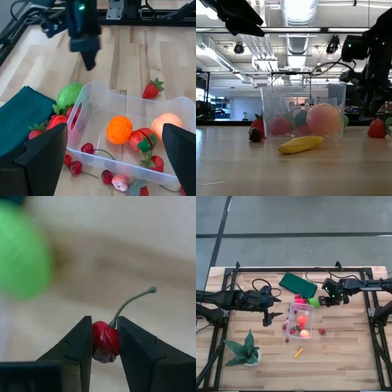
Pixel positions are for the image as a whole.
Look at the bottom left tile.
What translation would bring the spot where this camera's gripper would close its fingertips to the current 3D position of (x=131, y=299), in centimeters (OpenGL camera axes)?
(1.9, 1.4, -2.8)

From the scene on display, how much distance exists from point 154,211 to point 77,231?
0.055 meters

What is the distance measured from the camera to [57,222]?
0.435 ft

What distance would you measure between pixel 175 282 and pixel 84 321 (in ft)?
0.239

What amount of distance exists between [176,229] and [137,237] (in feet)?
0.082

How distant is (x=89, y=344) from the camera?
0.075 metres

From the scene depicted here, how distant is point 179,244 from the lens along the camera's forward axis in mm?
118

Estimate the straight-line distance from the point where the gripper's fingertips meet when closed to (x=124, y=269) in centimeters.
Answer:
4.4

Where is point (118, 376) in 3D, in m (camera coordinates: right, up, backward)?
(0.019, -0.076, -0.163)

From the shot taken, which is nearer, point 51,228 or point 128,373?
point 128,373

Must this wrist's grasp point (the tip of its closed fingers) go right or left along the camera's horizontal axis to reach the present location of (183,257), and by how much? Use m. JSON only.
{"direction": "right", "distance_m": 0.050}

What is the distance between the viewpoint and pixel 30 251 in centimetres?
10.7

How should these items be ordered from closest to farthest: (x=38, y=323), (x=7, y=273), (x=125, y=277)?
(x=7, y=273) → (x=125, y=277) → (x=38, y=323)

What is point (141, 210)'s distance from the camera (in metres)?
0.117

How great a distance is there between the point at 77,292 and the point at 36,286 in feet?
0.137

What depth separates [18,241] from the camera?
0.340 ft

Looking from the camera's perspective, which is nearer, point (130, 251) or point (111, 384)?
point (130, 251)

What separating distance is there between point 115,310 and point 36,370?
0.371 feet

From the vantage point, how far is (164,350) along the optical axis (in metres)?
0.065

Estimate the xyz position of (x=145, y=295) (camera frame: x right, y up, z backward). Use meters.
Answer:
(0.035, -0.001, -0.134)

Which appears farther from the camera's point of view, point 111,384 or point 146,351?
point 111,384

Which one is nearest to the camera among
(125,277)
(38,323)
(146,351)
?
(146,351)

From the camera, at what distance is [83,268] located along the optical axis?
0.139 meters

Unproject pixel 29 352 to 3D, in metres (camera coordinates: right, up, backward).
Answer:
(-0.071, -0.060, -0.180)

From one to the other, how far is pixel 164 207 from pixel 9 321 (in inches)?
6.55

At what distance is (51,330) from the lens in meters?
0.165

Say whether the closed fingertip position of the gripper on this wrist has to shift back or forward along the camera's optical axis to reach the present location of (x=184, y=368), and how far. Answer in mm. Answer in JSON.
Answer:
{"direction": "back", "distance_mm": 65}
